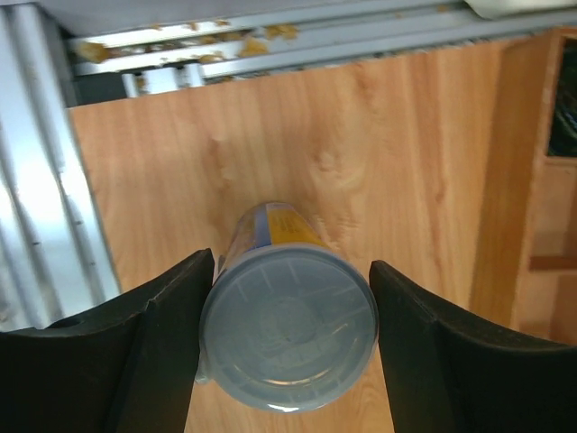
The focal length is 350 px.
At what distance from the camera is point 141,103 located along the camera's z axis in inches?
9.32

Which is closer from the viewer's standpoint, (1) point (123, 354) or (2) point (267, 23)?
(1) point (123, 354)

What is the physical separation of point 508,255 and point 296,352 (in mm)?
228

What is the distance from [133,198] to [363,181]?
17.0 centimetres

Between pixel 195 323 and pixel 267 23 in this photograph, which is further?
pixel 267 23

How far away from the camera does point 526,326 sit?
1.058 feet

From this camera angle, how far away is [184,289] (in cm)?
10.3

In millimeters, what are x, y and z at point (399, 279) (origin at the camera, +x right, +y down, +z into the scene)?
(35, 20, 117)

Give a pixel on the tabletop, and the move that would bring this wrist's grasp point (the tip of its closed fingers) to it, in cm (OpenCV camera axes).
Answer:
[361, 135], offset (5.2, -8.2, 11.9)

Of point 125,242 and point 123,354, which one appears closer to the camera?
point 123,354

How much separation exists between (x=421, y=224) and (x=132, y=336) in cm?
26.3

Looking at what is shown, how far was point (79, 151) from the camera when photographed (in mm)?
234

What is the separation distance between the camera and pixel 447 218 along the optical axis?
29.3 centimetres

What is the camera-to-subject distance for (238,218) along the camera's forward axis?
26.1 centimetres

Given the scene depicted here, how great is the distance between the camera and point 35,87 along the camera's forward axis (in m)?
0.223

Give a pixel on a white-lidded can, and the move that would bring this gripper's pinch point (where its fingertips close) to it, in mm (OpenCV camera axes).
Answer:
[288, 329], offset (-1, 16, -40)

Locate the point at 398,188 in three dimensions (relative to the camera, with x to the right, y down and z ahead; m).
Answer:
(0.084, -0.025, 0.281)

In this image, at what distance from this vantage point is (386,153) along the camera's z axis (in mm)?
274

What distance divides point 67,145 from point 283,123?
14.7cm
